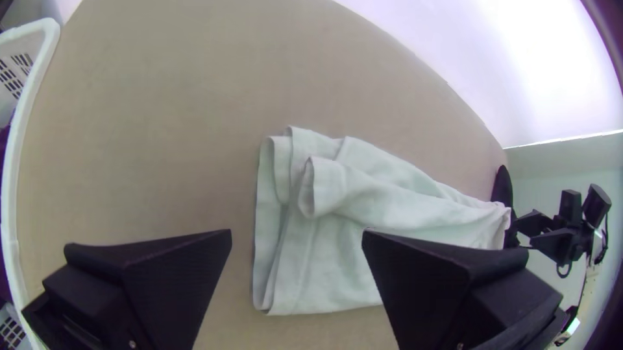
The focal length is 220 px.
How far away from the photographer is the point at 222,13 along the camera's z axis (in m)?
0.171

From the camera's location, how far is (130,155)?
5.34 inches

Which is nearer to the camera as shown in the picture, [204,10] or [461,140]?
[204,10]

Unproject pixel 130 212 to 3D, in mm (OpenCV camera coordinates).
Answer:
(-125, 25, 133)

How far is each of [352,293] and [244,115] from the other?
0.198 metres

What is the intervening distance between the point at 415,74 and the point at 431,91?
0.051m

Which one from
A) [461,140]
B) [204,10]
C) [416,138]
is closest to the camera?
[204,10]

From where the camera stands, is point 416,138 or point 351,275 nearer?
point 351,275

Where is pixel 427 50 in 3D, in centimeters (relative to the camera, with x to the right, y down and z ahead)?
(31.1, -30.4, 39.7)

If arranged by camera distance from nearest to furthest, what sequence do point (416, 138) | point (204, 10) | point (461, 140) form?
point (204, 10)
point (416, 138)
point (461, 140)

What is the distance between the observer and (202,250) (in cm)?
7.7

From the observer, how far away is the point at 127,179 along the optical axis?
0.440 feet

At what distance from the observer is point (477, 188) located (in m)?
0.385

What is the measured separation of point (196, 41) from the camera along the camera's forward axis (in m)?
0.160

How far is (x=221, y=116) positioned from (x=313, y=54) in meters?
0.122

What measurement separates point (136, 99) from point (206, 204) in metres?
0.105

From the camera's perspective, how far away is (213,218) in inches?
6.37

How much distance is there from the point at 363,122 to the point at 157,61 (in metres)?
0.216

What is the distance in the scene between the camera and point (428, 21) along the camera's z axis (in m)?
0.317

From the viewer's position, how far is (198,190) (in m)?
0.158

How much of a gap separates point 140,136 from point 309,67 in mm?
171

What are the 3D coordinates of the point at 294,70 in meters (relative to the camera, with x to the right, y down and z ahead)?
(-0.001, -0.106, 0.201)

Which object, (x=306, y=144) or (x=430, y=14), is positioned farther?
(x=430, y=14)
